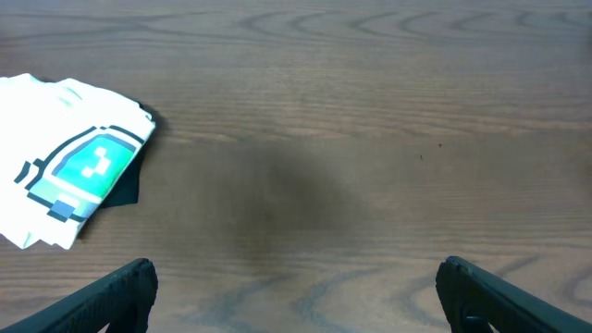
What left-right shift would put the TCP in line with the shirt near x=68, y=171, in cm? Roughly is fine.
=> 24 left
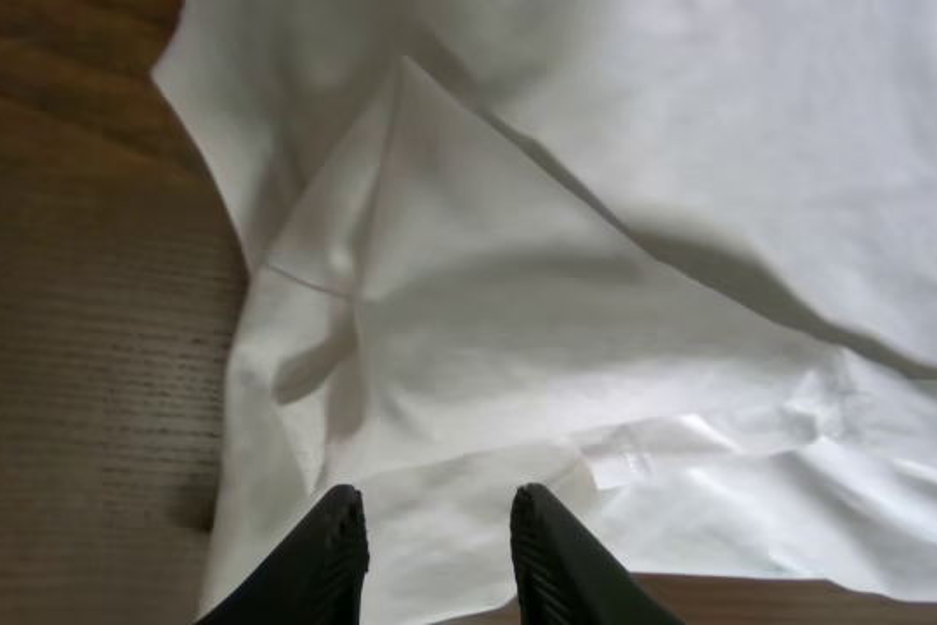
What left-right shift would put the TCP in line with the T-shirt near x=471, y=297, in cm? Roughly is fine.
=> 1 right
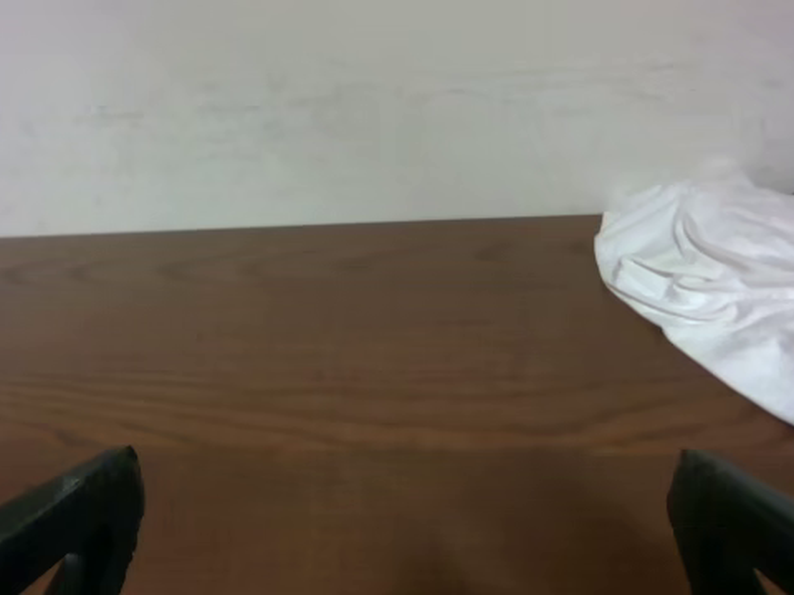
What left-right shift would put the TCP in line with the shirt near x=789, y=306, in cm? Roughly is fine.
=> 26 right
